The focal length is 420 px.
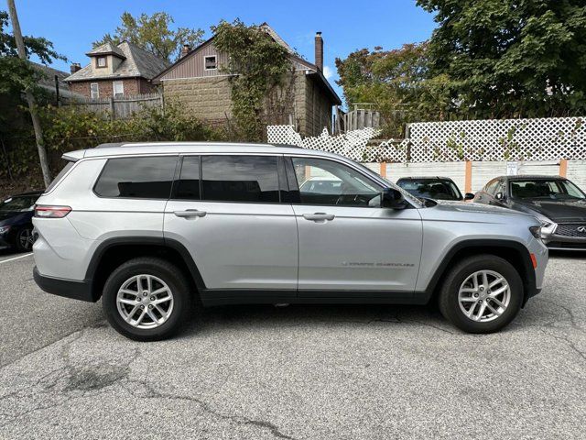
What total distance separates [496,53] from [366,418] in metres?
13.0

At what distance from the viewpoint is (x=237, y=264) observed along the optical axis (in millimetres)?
3896

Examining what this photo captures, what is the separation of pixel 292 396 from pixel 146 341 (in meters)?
1.68

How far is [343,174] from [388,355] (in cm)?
171

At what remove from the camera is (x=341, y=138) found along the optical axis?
14219 millimetres

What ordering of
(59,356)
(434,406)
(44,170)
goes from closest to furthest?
(434,406), (59,356), (44,170)

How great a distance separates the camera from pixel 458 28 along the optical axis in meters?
12.4

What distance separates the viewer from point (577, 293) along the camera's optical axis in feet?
17.3

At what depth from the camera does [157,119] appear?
1595cm

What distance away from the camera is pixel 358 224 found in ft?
12.7

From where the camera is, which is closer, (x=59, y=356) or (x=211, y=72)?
(x=59, y=356)

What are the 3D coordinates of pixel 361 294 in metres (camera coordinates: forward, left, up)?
(3.99, -0.65, -0.71)

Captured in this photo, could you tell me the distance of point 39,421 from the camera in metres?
2.74

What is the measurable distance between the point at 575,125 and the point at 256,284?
38.2 ft

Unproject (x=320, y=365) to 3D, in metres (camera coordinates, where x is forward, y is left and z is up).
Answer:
(3.46, -0.23, -1.20)

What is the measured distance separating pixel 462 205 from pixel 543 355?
5.23ft

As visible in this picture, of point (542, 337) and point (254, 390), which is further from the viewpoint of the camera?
point (542, 337)

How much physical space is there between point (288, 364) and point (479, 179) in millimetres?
10559

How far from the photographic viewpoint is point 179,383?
320 cm

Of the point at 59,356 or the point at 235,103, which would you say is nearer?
the point at 59,356

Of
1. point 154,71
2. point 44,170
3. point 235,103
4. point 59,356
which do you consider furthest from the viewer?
point 154,71

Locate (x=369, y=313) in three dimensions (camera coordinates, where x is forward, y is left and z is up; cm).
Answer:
(461, -84, -104)

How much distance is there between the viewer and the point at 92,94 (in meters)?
33.5
